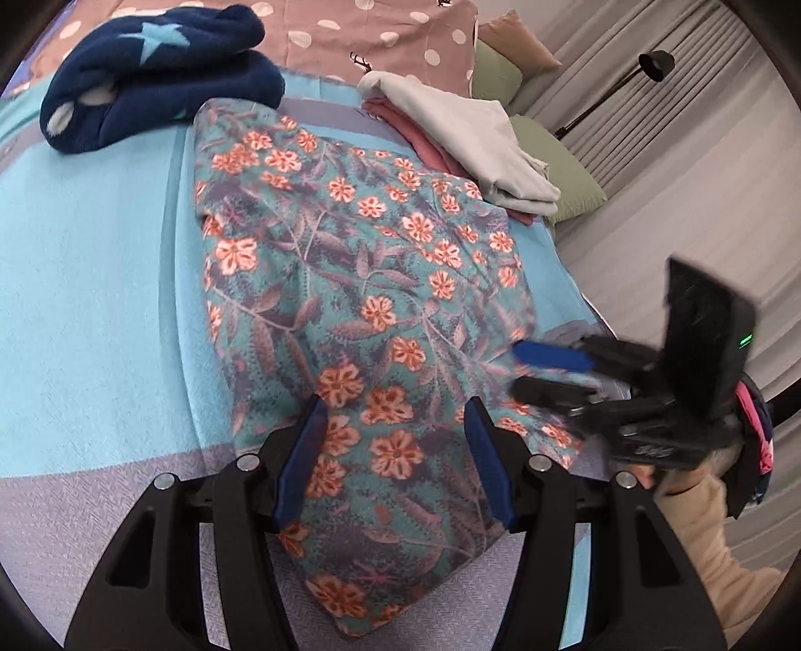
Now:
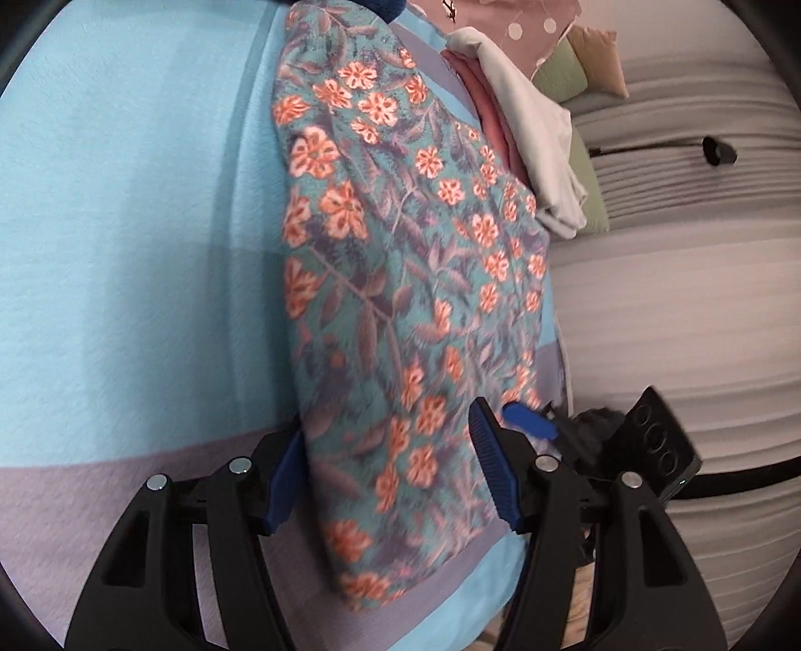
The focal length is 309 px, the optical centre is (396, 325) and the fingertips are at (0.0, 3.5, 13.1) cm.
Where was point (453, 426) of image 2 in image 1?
[434, 415]
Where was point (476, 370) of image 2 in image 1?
[451, 355]
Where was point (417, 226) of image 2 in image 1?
[337, 239]
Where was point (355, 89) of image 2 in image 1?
[259, 150]
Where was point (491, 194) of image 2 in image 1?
[420, 195]
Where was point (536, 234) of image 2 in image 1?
[489, 214]
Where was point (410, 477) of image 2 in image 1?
[378, 468]
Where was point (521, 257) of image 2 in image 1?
[479, 240]
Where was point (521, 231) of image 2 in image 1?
[471, 217]
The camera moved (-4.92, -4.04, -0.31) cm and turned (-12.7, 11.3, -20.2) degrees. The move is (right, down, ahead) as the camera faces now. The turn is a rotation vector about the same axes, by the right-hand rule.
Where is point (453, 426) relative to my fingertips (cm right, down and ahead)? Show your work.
In image 1: (434, 415)
Lens distortion: small
With the camera's turn undone = (434, 415) rotated by (12.7, -11.3, 20.2) degrees = (353, 342)
Shift in x = 353 − 453 = -100 px
Pixels from centre = 353 − 396 = -43 px
Depth = (focal length × move right − pixels from centre × move ahead) / shift = (309 × (-4.92) − (-43) × (-0.31)) / (-100) = (-1520.28 − 13.33) / (-100) = -1533.61 / (-100) = 15.3 cm
Right of the camera ≈ 2.9 cm
Down from the camera ≈ 5.3 cm
From the fingertips = (right, down, depth) − fingertips = (2.9, 5.3, 15.3) − (0.0, 3.5, 13.1) = (2.9, 1.8, 2.2) cm
Between the fingers? no
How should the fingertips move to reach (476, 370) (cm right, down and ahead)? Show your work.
In image 1: (451, 355)
Lens distortion: small
With the camera's turn undone = (451, 355) rotated by (12.7, -11.3, 20.2) degrees = (389, 294)
Shift in x = 389 − 476 = -87 px
Pixels from centre = 389 − 396 = -7 px
Depth = (focal length × move right − pixels from centre × move ahead) / shift = (309 × (-4.92) − (-7) × (-0.31)) / (-87) = (-1520.28 − 2.17) / (-87) = -1522.45 / (-87) = 17.5 cm
Right of the camera ≈ 4.7 cm
Down from the camera ≈ 2.6 cm
From the fingertips = (right, down, depth) − fingertips = (4.7, 2.6, 17.5) − (0.0, 3.5, 13.1) = (4.7, -0.9, 4.4) cm
Between the fingers? no
